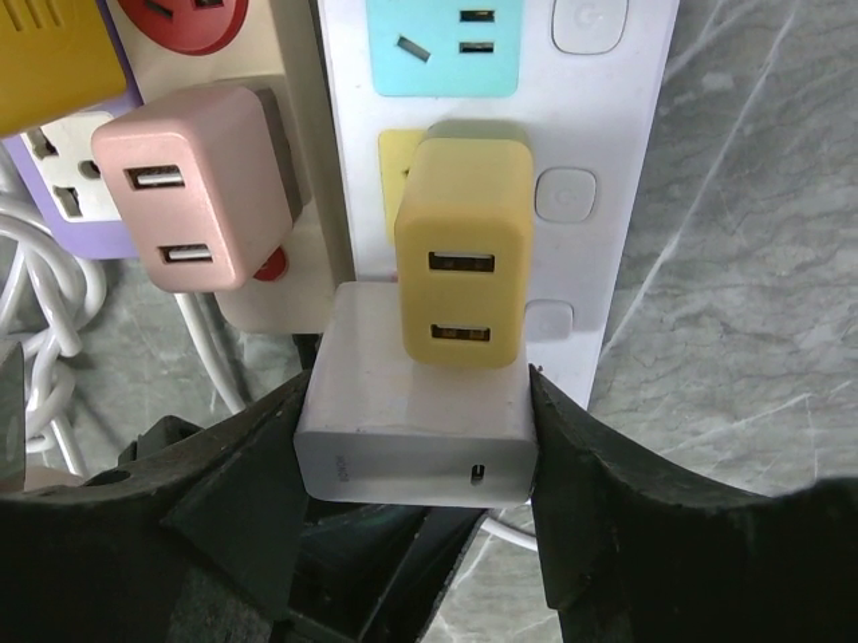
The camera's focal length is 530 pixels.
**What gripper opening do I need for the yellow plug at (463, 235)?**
Probably around 27mm.

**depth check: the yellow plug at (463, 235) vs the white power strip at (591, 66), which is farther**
The white power strip is more distant.

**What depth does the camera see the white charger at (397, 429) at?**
116mm from the camera.

